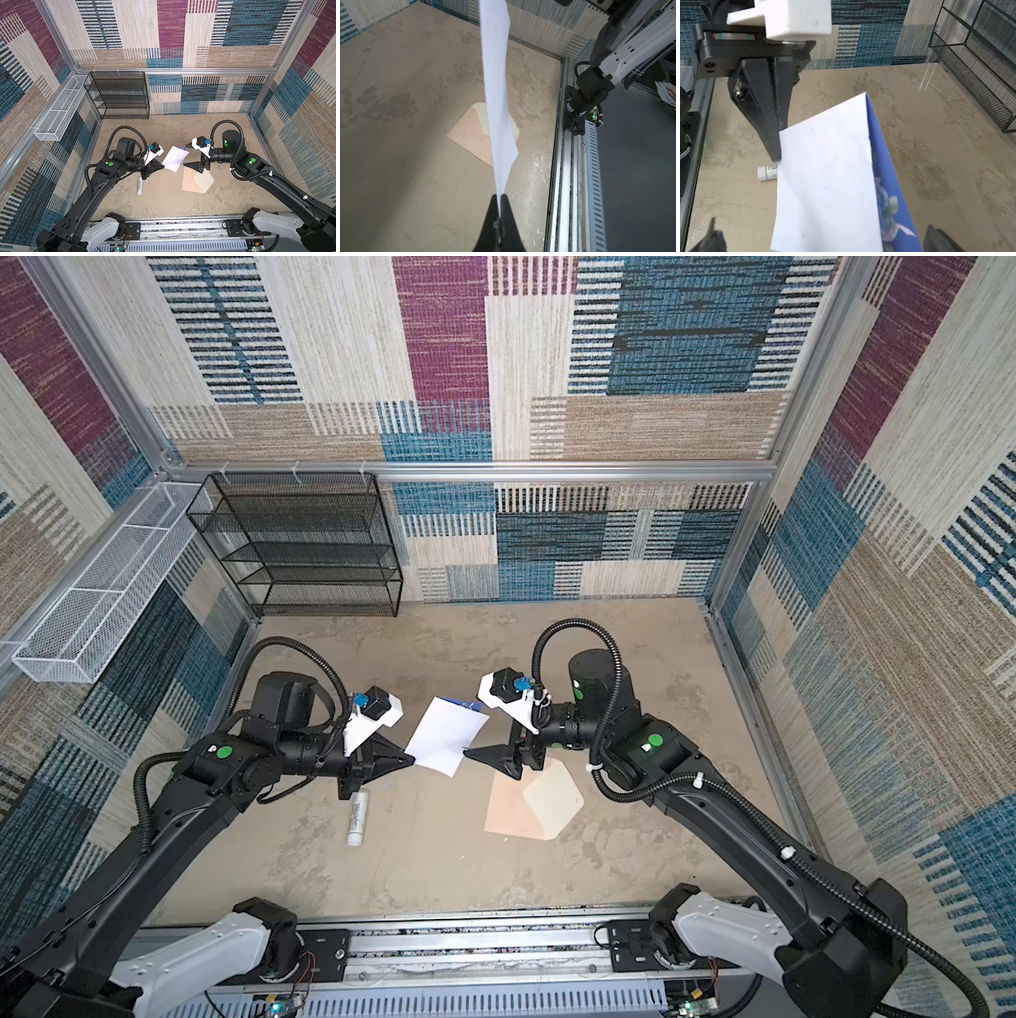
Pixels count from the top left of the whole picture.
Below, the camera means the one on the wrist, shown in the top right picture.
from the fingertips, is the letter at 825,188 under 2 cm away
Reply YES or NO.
NO
